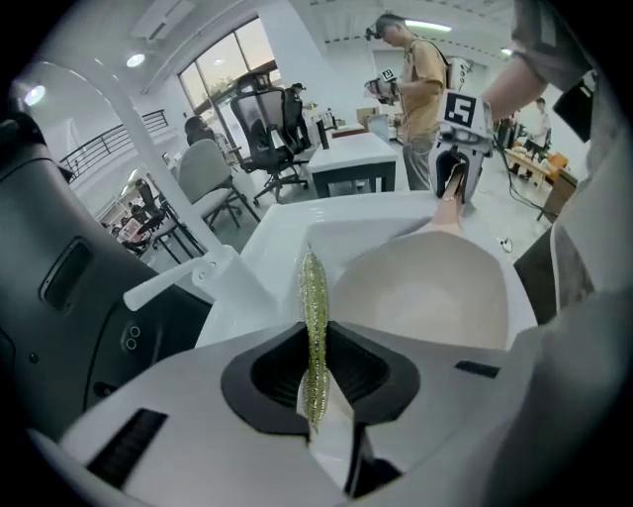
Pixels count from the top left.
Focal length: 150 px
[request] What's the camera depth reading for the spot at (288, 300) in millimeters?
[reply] 210 mm
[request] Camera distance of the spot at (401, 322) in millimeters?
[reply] 246 mm
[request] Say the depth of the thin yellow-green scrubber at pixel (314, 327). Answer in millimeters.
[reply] 95 mm
